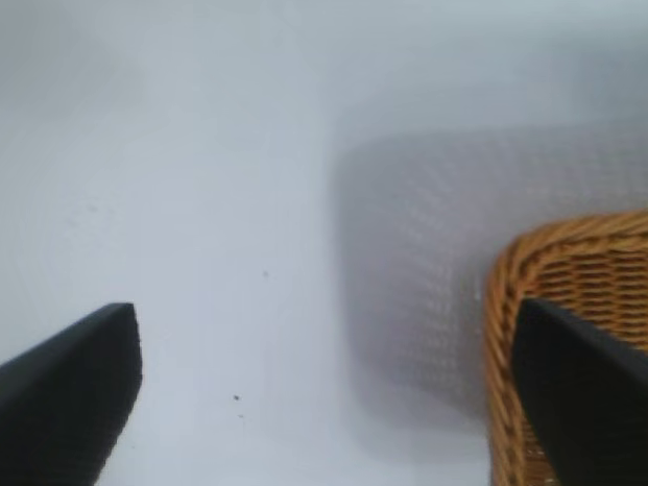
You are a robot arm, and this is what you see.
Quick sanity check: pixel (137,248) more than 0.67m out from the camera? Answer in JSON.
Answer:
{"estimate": false}
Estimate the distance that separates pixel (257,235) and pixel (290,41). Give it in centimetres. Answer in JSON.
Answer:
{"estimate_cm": 10.9}
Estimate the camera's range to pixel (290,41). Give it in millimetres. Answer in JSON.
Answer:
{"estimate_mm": 292}
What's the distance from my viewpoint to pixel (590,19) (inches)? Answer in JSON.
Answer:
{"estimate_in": 11.8}
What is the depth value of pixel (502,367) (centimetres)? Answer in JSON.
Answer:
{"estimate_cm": 29.3}
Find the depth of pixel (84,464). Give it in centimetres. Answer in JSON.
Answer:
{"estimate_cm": 10.1}
